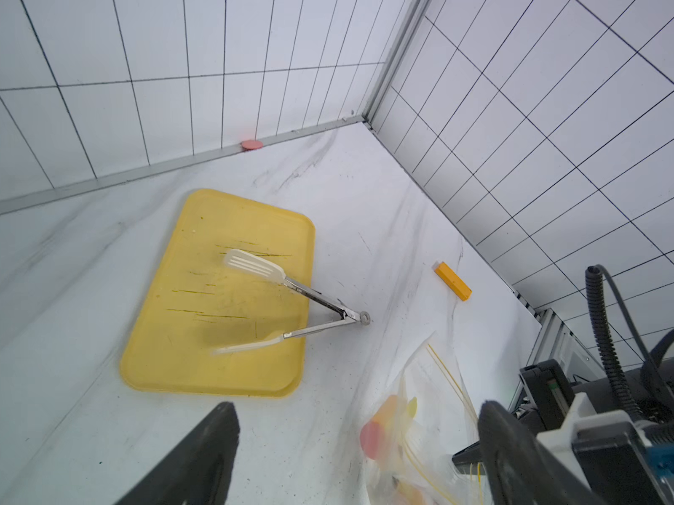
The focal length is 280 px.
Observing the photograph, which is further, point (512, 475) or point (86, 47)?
point (86, 47)

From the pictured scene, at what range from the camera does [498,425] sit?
81 mm

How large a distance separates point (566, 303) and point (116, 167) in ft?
3.071

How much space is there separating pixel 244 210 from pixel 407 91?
52.4cm

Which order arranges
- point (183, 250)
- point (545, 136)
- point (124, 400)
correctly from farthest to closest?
1. point (545, 136)
2. point (183, 250)
3. point (124, 400)

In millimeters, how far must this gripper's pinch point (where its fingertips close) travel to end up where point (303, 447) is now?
347

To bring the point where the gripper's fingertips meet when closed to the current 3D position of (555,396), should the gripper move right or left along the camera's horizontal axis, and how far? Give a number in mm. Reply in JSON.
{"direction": "right", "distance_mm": 157}

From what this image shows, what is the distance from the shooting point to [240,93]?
53.0 cm

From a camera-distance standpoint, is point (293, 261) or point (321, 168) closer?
point (293, 261)

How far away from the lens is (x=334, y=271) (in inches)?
20.74

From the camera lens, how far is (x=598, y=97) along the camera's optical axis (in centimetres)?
47.0

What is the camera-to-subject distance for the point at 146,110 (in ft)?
1.461

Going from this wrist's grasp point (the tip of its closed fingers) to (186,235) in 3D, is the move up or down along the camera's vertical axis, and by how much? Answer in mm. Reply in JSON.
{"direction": "up", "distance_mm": 75}

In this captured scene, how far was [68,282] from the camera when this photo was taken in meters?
0.375

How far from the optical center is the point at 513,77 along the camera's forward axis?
1.821 feet

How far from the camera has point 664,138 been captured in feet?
1.412

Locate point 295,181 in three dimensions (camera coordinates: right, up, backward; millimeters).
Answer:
(-83, 140, -601)

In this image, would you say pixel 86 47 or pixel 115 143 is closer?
pixel 86 47

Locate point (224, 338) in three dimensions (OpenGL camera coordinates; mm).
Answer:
(-156, -113, -406)

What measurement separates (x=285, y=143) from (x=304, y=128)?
0.273 ft

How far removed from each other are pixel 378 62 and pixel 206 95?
444 millimetres

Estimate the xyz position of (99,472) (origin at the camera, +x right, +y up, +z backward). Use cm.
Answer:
(-24.5, -21.3, -30.5)

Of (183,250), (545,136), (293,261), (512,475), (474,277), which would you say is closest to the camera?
(512,475)

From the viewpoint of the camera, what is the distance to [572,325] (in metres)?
0.643

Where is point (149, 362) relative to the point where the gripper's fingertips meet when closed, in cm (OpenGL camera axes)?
(-23.5, -7.7, -26.7)

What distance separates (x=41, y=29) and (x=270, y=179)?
0.327m

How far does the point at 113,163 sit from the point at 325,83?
1.452 ft
